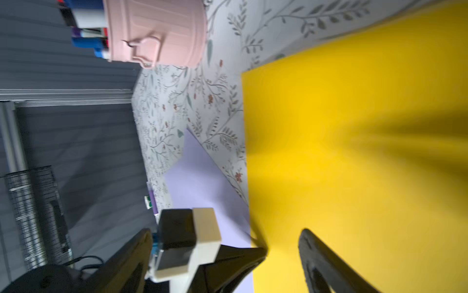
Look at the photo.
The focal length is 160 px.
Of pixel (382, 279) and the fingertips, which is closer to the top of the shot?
The fingertips are nearer the top of the shot than pixel (382, 279).
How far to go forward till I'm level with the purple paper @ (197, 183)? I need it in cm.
20.0 centimetres more.
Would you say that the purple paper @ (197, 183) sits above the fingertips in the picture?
Yes.
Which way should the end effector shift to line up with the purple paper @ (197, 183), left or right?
Left, as far as I can tell.
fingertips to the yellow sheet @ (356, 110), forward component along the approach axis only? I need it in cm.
About 4.7 centimetres.
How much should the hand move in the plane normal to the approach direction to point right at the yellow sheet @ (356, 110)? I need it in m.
Shift 0.087 metres right and 0.057 metres up.
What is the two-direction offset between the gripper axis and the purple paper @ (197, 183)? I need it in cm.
Move 6.2 centimetres left and 12.7 centimetres down.
